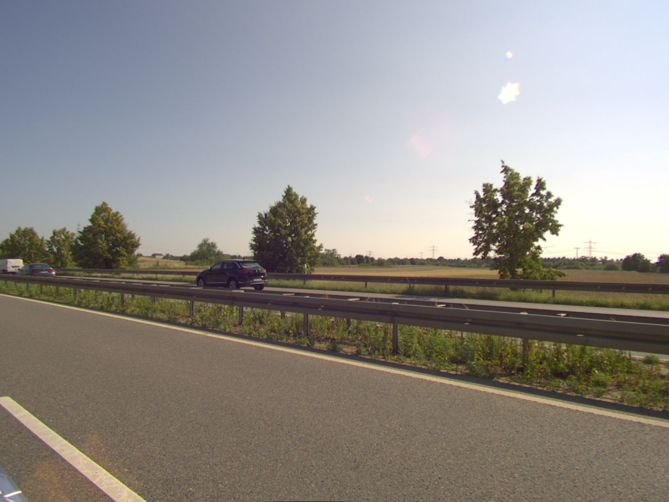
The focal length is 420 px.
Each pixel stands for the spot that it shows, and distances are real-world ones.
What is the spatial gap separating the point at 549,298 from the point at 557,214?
16.4 feet

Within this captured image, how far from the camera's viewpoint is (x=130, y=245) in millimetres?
47015

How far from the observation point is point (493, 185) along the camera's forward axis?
2043 centimetres

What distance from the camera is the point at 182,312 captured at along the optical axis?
11.3 m

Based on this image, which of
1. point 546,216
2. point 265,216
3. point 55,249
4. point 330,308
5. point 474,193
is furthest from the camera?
point 55,249

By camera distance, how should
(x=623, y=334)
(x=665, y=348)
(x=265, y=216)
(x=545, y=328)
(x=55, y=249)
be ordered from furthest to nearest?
(x=55, y=249) > (x=265, y=216) > (x=545, y=328) > (x=623, y=334) > (x=665, y=348)

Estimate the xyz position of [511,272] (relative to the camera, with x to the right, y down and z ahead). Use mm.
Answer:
(8177, 954, 19848)

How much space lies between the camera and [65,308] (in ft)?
41.3

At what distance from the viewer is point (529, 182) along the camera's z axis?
20154mm

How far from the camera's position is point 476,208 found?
69.2ft

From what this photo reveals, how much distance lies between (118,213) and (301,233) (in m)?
29.8

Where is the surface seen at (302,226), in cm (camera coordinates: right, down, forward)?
(-224, -169, 2917)

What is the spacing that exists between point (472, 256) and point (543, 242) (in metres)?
3.07

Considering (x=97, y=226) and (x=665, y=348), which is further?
(x=97, y=226)

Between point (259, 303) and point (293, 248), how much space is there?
21016 mm

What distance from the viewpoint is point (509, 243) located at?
66.5 feet

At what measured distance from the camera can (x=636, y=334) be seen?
477 cm

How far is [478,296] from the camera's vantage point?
16483 mm

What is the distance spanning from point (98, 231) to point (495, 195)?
41.9 meters

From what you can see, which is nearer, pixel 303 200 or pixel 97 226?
pixel 303 200

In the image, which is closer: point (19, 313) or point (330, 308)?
point (330, 308)

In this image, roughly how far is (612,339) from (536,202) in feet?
54.5

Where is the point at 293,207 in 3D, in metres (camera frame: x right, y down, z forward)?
(-2.92, -2.95, 29.17)
